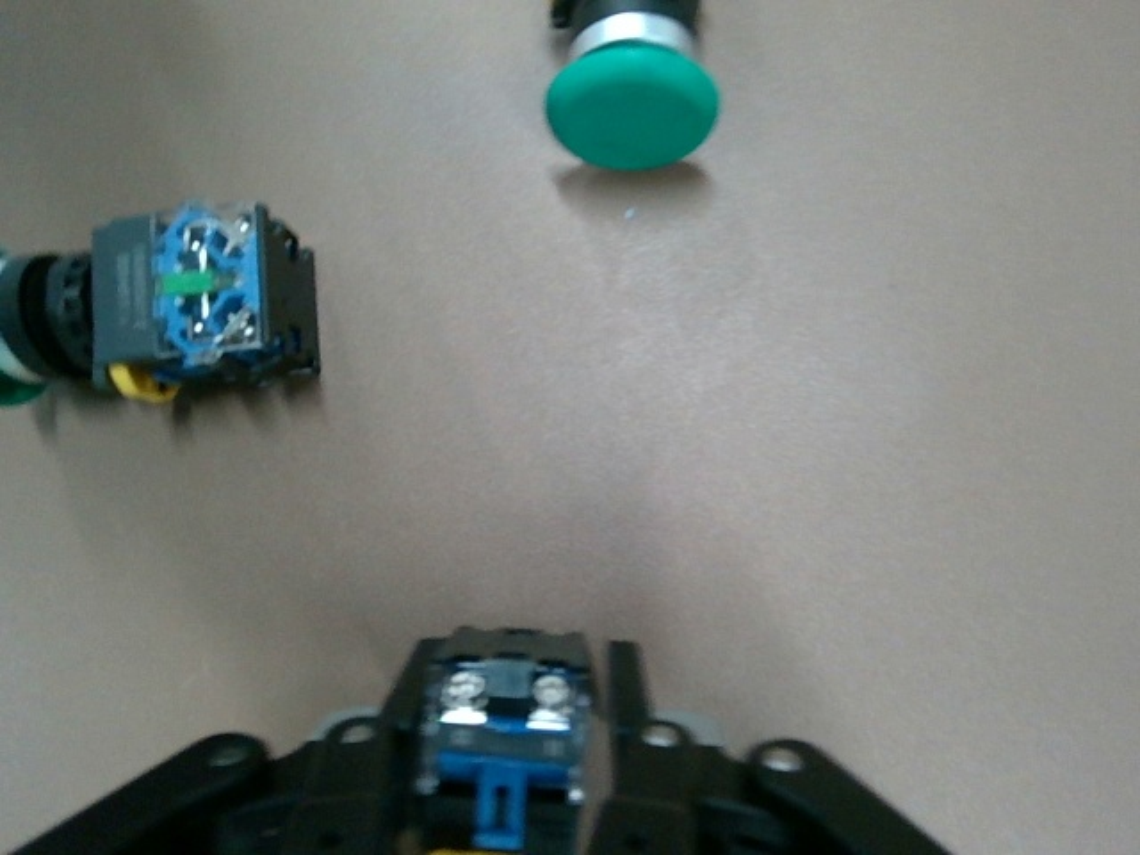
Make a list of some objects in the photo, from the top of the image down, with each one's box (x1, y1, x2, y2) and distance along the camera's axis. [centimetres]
- green push button switch: [547, 41, 720, 171], 14.6 cm
- green push button switch: [0, 372, 46, 408], 16.3 cm

